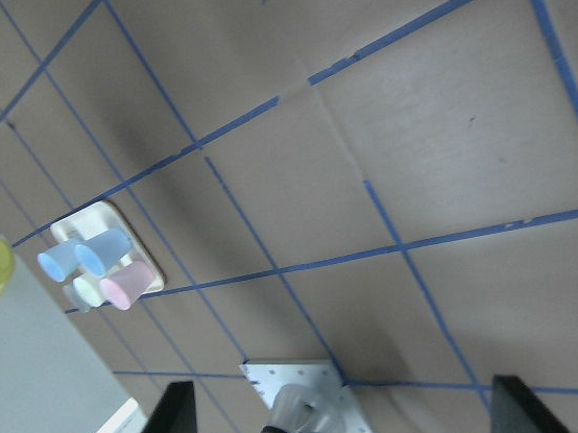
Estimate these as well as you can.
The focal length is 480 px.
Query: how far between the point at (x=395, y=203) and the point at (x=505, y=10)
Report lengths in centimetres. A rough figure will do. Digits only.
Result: 25
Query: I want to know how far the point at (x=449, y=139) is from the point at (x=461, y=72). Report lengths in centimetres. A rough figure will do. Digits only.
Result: 7
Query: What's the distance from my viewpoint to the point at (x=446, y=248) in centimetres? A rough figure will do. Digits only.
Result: 59
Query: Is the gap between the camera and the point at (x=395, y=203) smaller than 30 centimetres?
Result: no
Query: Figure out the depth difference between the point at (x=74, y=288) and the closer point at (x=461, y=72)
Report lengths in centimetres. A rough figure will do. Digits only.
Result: 68
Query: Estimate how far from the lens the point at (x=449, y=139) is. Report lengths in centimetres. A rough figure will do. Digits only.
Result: 52
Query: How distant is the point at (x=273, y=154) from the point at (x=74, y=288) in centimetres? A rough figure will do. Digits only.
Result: 73
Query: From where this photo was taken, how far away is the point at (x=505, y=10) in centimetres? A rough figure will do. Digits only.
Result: 42
